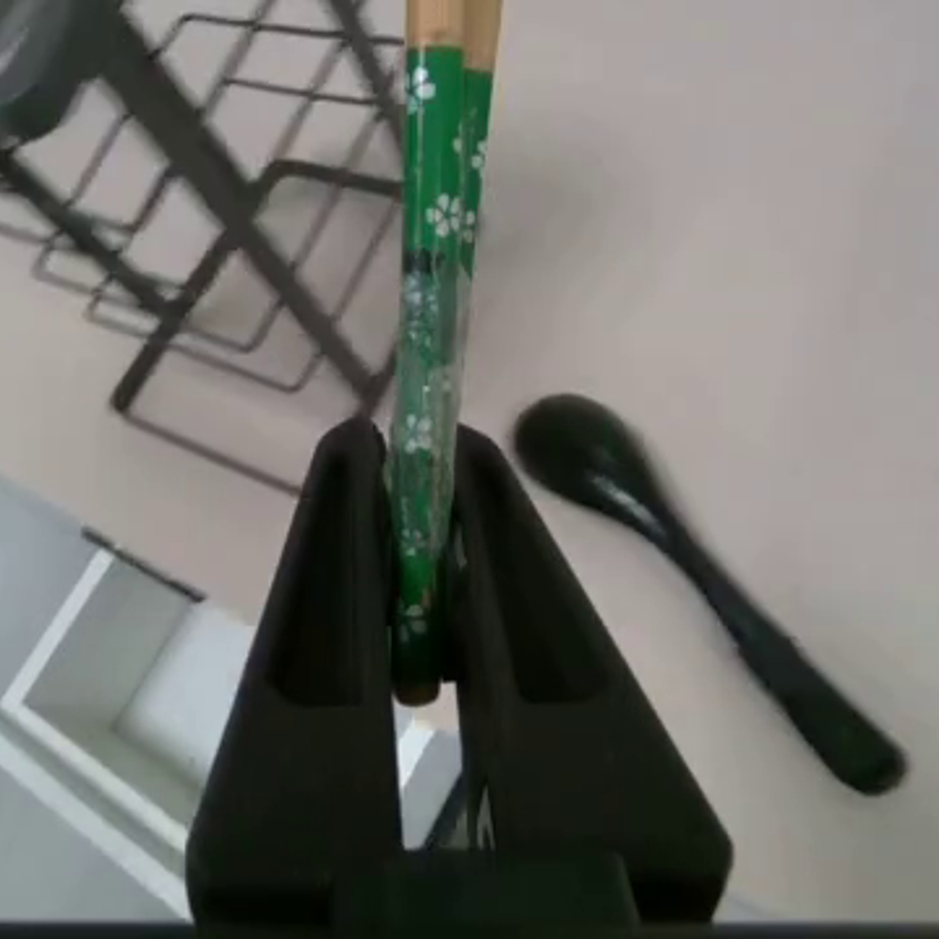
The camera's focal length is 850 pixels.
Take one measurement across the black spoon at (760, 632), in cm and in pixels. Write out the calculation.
Real span ≈ 16.0 cm
Endpoints: (532, 404), (900, 773)
Span in pixels = √((900 − 532)² + (773 − 404)²) = 521 px
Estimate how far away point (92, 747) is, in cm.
68.7
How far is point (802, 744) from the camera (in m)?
0.26
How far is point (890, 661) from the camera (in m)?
0.26
